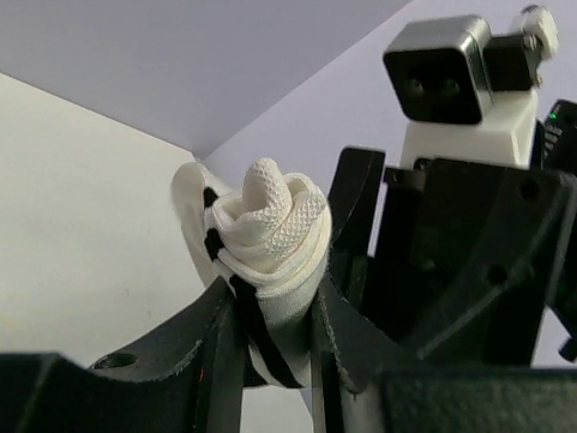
What's the distance from my viewpoint to the spot at (412, 112), in meters? Digits only.
Answer: 0.219
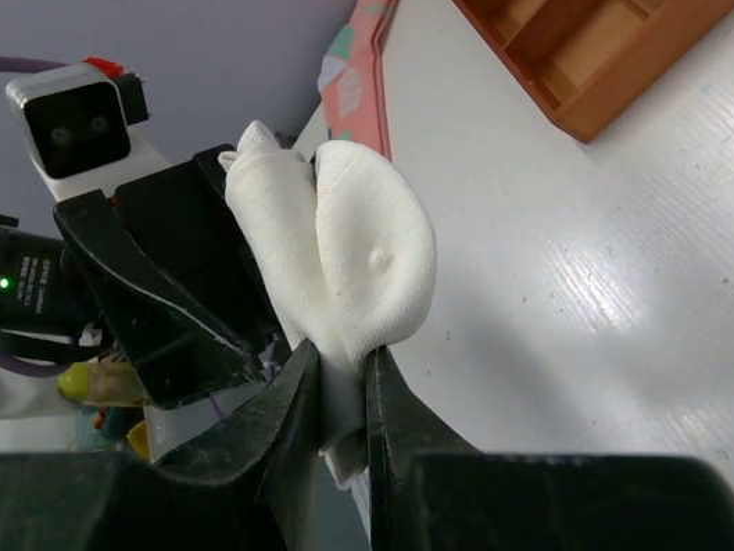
What's the distance from my viewpoint to the spot at (419, 417), in meters? Digits only.
Answer: 0.091
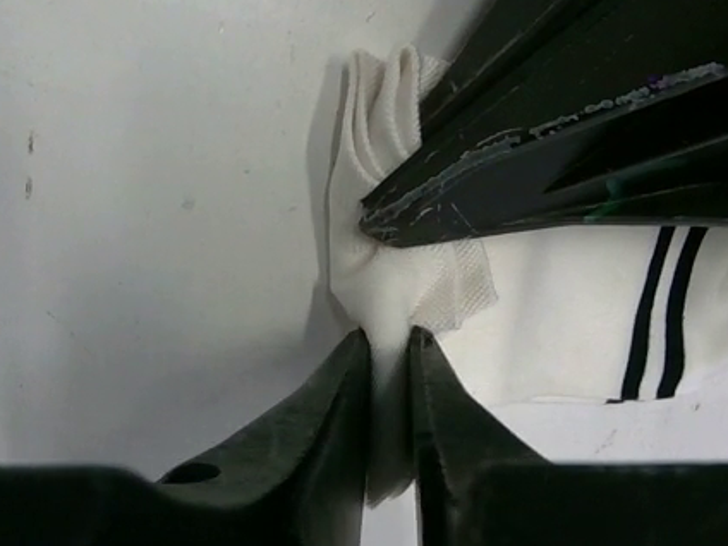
What's the distance from my viewpoint to the spot at (122, 342), in meters? Digits only.
Answer: 0.139
